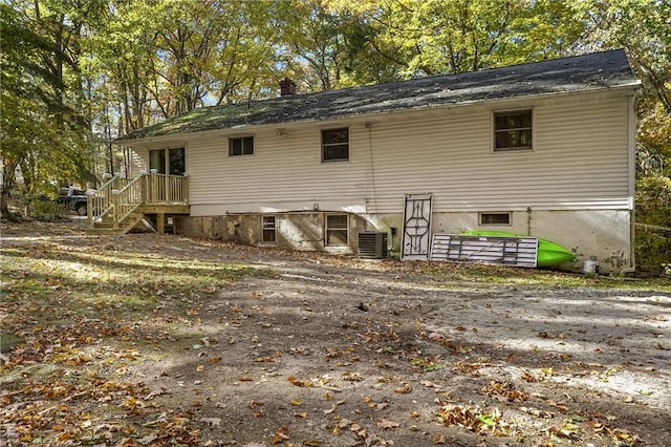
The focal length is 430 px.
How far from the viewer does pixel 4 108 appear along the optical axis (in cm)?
880

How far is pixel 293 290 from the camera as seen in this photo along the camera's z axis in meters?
7.21

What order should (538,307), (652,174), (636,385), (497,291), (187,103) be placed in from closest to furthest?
(636,385)
(538,307)
(497,291)
(652,174)
(187,103)

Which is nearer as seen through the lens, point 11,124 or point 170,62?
point 11,124

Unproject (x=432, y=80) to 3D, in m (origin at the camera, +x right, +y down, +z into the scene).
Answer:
(3.38, -4.98, 14.95)

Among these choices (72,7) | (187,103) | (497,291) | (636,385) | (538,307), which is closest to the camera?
(636,385)

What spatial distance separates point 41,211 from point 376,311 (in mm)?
20479

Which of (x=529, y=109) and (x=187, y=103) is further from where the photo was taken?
(x=187, y=103)

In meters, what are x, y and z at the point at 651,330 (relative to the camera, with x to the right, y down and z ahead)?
(3.88, 1.30, 5.26)

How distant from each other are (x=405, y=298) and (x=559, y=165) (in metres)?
6.60

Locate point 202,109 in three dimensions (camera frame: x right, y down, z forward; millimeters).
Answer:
(-5940, -5095, 19219)

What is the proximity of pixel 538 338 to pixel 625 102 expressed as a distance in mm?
8323

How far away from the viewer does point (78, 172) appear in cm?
1155

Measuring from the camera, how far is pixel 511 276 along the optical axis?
10234 mm

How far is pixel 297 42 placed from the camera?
2550 centimetres

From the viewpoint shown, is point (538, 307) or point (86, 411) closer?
point (86, 411)

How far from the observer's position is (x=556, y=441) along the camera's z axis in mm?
2773

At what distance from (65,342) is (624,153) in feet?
38.8

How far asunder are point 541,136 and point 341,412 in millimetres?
10324

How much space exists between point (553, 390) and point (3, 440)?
13.0 ft

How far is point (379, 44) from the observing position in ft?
78.1

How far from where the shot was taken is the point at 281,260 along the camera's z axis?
11.2 meters

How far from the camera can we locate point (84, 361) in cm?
403
